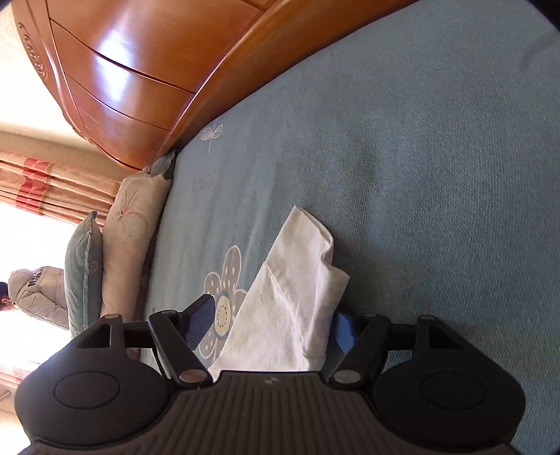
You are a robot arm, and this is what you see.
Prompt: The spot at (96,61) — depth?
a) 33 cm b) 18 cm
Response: a)

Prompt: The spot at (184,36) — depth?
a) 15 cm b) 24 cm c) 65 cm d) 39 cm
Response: b)

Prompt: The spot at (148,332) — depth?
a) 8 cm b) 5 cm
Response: a)

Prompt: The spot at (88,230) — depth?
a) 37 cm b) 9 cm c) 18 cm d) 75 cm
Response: d)

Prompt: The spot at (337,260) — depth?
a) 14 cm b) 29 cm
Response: a)

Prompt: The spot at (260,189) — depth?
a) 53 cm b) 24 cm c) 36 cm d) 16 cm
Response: b)

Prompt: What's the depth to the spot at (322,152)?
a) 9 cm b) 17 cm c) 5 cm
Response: b)

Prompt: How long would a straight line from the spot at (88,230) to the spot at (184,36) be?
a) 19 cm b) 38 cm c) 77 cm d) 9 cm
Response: c)

